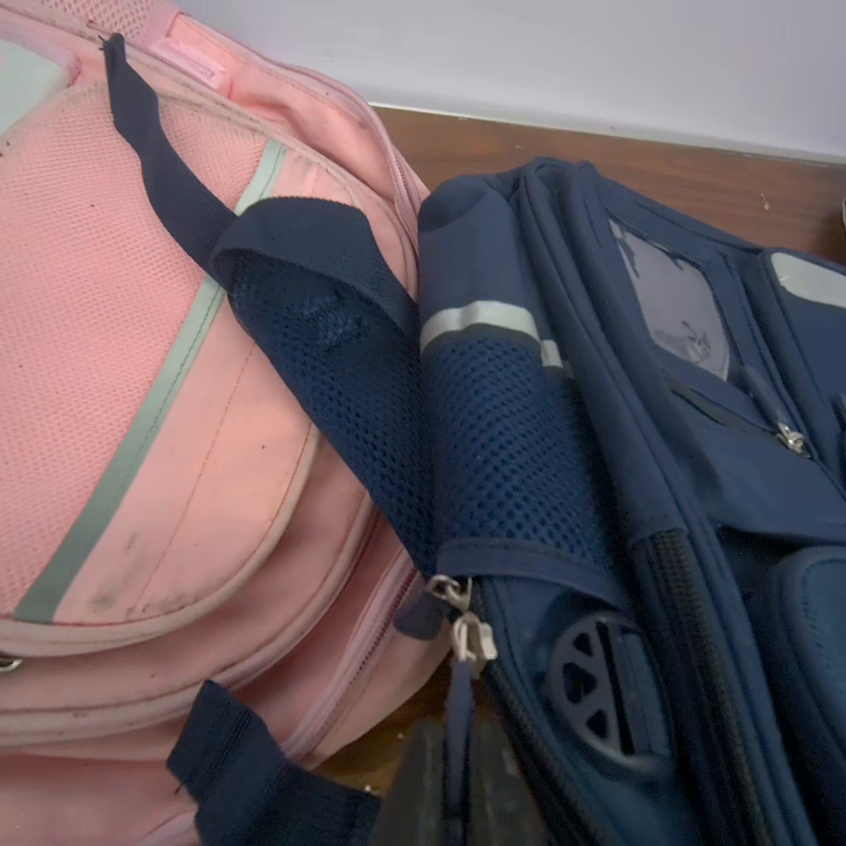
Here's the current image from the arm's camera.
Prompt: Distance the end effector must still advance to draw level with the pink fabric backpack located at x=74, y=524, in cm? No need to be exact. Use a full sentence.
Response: The axial distance from the jaws to the pink fabric backpack located at x=74, y=524 is 5cm.

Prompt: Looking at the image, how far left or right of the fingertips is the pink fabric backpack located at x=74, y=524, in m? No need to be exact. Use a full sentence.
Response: To be in line with the pink fabric backpack located at x=74, y=524, the fingertips should slide 0.11m left.

